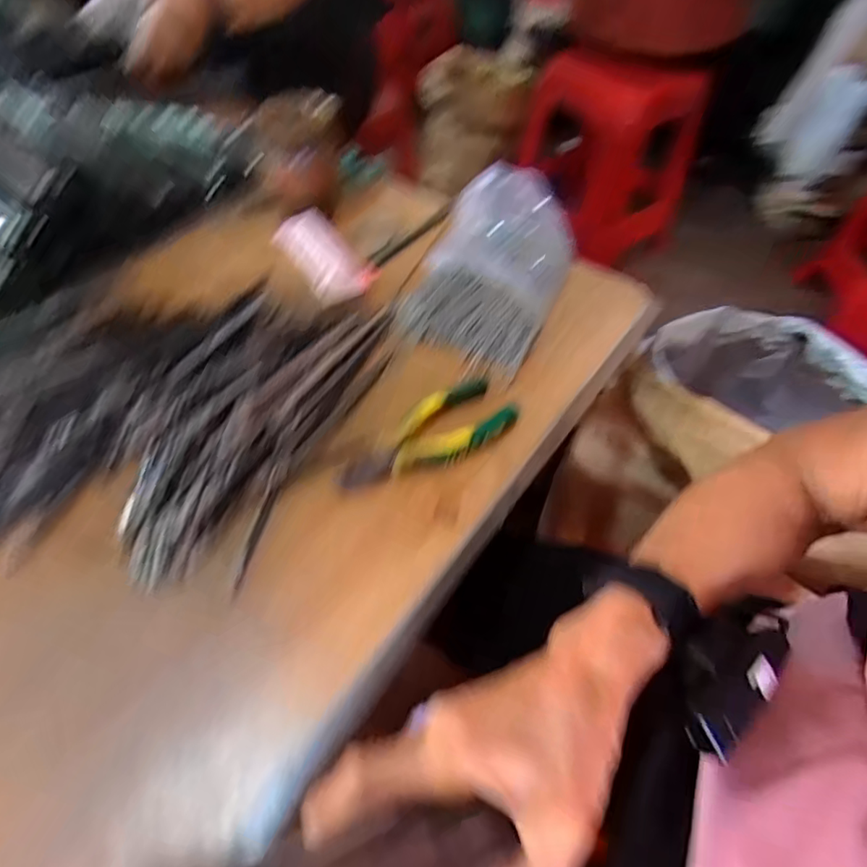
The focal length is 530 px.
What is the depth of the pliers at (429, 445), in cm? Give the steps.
Edge pixels: (339, 482), (518, 405)
Actual size across the view ≈ 15.4 cm
Size in the image = sqrt((518 - 339)^2 + (482 - 405)^2) = 195 px
Distance = focal length * actual size / size in the image = 530 * 15.4 / 195 = 41.9 cm
